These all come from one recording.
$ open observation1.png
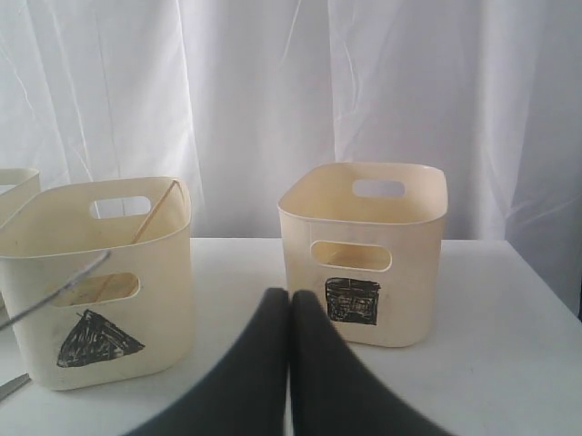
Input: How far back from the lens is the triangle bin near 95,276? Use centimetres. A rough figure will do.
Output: 39 centimeters
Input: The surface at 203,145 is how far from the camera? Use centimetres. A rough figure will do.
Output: 81 centimeters
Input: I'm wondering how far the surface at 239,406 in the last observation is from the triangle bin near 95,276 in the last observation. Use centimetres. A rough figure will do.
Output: 36 centimeters
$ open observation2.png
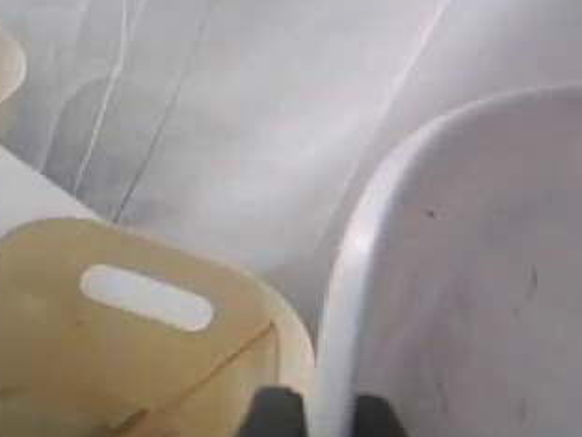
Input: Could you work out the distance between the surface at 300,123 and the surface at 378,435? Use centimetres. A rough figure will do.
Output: 63 centimeters
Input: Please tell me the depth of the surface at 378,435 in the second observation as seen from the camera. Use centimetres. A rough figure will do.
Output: 10 centimeters
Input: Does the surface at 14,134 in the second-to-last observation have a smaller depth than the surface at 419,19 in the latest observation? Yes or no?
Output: no
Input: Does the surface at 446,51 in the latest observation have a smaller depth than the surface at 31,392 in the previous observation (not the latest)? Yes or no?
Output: no
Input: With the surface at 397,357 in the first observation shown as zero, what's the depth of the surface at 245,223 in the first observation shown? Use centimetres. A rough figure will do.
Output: 39 centimeters
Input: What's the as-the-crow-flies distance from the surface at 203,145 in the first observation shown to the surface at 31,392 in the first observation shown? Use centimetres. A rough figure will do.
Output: 47 centimeters
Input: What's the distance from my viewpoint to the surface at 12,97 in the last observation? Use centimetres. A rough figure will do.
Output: 59 centimeters
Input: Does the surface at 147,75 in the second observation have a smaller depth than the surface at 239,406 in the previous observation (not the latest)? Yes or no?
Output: no
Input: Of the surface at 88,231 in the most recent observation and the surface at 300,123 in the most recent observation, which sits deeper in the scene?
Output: the surface at 300,123 in the most recent observation
